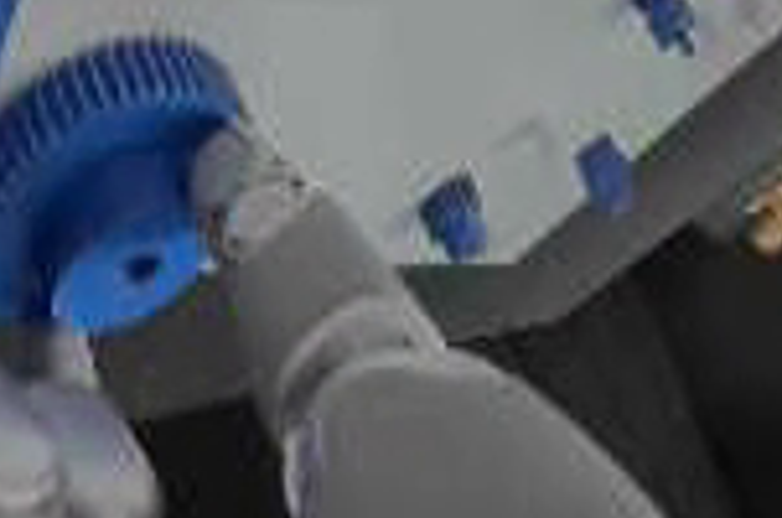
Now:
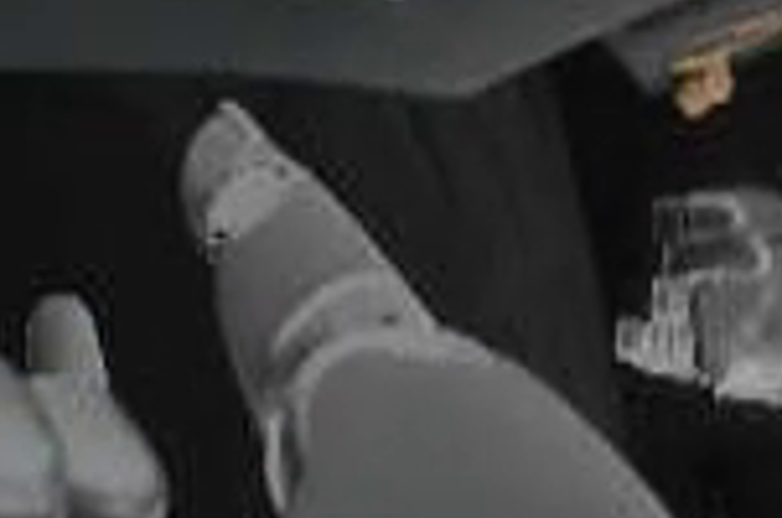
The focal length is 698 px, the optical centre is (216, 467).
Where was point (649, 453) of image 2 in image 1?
out of view
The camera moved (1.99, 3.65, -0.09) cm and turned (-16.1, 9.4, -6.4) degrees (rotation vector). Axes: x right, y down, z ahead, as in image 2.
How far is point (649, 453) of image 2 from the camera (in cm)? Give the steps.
Match in image 1: out of view, so can't triangulate
Depth ≈ 230.8 cm
